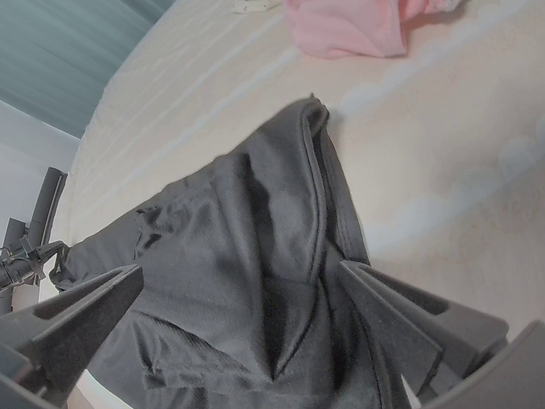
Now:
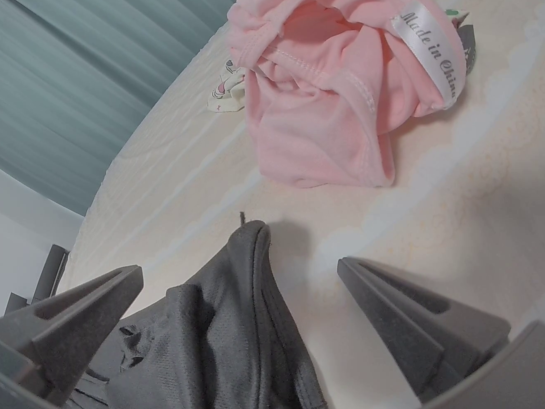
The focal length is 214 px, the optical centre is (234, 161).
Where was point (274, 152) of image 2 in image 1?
[311, 29]
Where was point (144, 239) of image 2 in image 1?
[164, 126]
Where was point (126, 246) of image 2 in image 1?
[141, 139]
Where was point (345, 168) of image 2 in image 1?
[371, 37]
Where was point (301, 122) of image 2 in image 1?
[339, 4]
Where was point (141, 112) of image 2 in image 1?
[142, 28]
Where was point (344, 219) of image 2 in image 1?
[366, 77]
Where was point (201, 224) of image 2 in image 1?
[231, 98]
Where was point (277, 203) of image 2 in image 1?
[309, 71]
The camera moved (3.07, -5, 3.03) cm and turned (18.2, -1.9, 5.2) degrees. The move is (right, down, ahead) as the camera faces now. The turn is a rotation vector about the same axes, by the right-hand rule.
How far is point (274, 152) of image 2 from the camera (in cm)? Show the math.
Match in image 1: (311, 29)
Lens distortion: too large to triangulate
Depth ≈ 13.4 cm
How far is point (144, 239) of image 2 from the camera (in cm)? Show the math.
Match in image 1: (164, 126)
Lens distortion: too large to triangulate
Depth ≈ 26.3 cm
